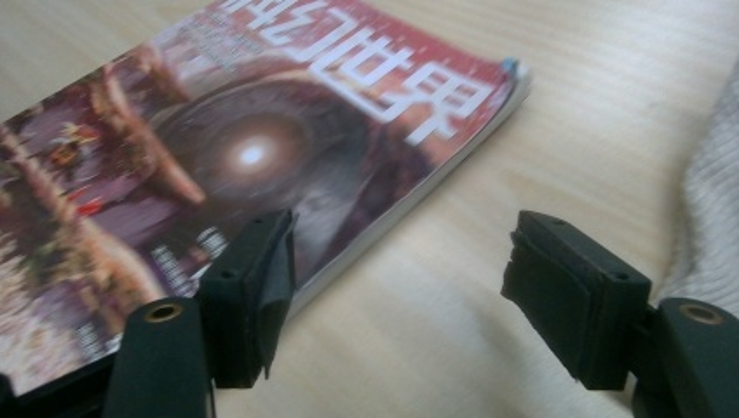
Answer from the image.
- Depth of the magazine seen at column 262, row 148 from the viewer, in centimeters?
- Estimated at 15.3 cm.
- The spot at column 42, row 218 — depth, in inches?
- 5.7 in from the camera.
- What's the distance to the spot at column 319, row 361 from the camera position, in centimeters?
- Around 12.0 cm.
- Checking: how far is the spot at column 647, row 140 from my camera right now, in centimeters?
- Looks like 15.1 cm.
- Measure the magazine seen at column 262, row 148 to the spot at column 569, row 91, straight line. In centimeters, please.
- roughly 13.7 cm
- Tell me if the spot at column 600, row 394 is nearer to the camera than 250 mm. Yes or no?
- Yes
